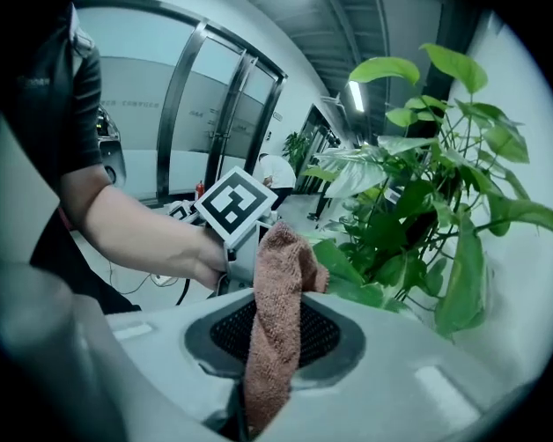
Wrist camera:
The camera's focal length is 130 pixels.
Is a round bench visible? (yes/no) No.
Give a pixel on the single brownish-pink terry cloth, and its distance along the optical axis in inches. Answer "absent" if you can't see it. [276, 332], 2.9 in
